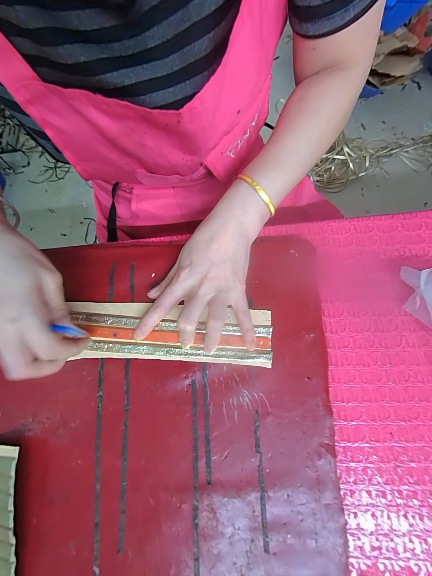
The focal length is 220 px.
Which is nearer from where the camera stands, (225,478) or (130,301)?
(225,478)

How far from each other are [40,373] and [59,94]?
0.213m

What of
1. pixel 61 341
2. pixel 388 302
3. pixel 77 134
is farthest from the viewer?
pixel 388 302

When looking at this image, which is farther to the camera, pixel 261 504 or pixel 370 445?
pixel 370 445

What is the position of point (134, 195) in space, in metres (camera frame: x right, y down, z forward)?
(-0.119, -0.134, 0.323)

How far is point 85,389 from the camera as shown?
21.4cm

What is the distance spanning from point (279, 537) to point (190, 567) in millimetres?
73

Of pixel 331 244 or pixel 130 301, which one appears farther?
pixel 331 244

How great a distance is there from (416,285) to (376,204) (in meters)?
1.260

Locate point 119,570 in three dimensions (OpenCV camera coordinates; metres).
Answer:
(-0.076, 0.222, 0.174)

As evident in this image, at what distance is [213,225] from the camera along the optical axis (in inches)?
7.95

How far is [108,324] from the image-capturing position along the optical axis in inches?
8.81

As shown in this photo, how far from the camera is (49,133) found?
19.8cm

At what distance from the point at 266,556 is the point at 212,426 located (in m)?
0.097

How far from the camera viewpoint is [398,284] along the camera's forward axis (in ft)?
0.790

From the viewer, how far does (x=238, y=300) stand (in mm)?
209

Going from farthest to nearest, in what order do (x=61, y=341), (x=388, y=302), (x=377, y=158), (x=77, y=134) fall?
(x=377, y=158)
(x=388, y=302)
(x=77, y=134)
(x=61, y=341)

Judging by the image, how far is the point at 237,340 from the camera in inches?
8.37

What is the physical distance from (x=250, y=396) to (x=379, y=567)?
16.6cm

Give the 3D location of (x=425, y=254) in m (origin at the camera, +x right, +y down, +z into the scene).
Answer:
(0.237, -0.038, 0.251)

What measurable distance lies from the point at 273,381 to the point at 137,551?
172 mm

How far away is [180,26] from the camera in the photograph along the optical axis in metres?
0.158

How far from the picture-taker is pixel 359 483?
0.196 meters
